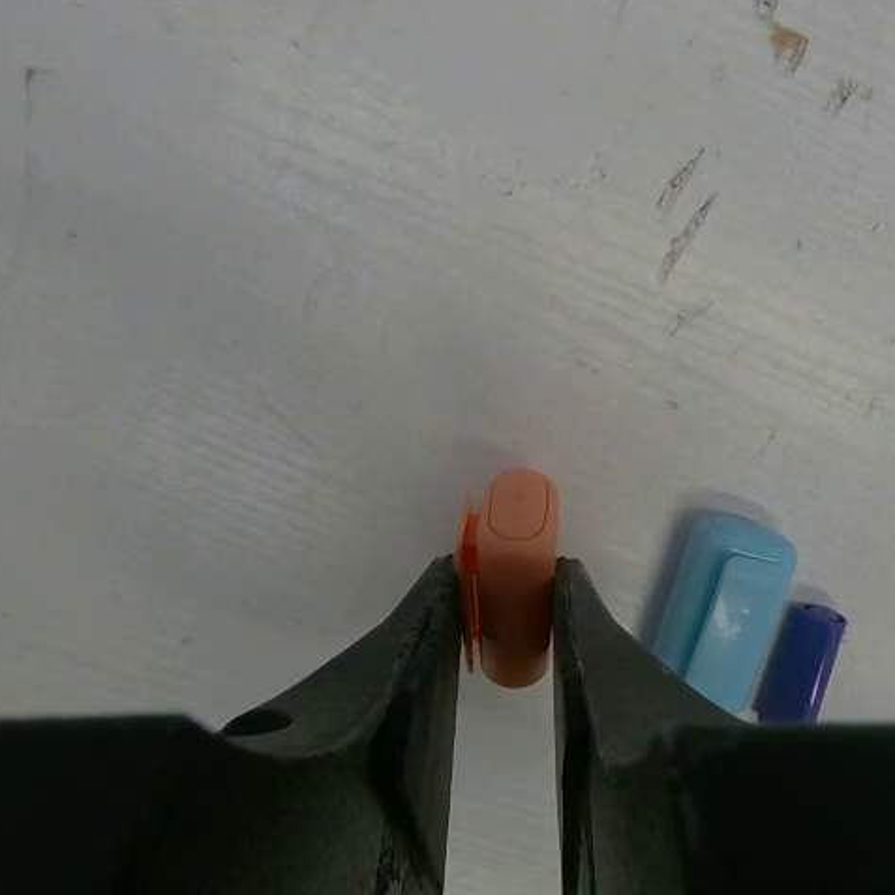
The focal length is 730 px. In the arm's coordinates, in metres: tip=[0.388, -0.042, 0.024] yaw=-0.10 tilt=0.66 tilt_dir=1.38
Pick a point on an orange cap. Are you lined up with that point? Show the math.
Orange cap: pixel (507, 552)
Going straight down, the gripper lands at: (513, 571)
Offset right in the image ≈ -0.002 m
Offset up in the image ≈ 0.010 m
Image right, in the arm's axes = (cos(yaw), sin(yaw)) = (cos(-0.10), sin(-0.10)) = (0.995, -0.100)
Image up, in the arm's axes = (-sin(yaw), cos(yaw)) = (0.100, 0.995)
Move = offset right × image right + offset up × image up = -0.002 × (0.995, -0.100) + 0.010 × (0.100, 0.995) = (-0.001, 0.010) m
Target = tip + move = (0.388, -0.042) + (-0.001, 0.010) = (0.387, -0.032) m
Length of the move = √((-0.001)² + 0.010²) = 0.010 m
Lined up (within 0.02 m)? 0.010 < 0.02, so yes
